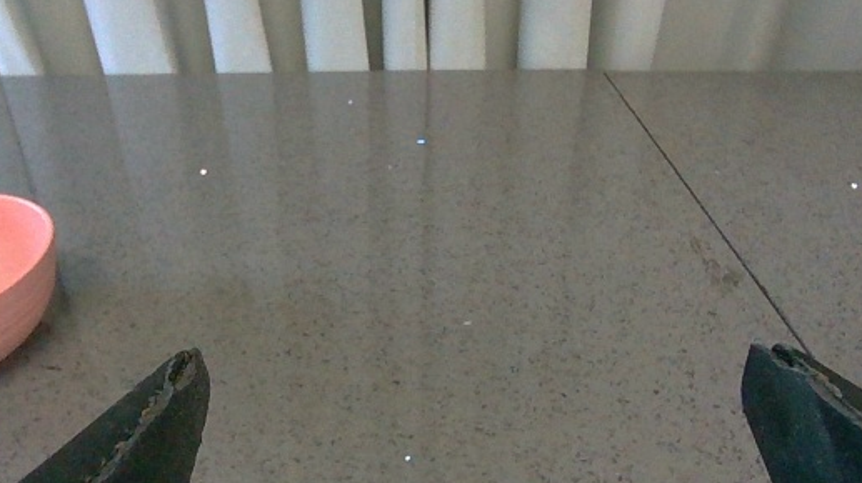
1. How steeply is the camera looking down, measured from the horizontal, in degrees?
33 deg.
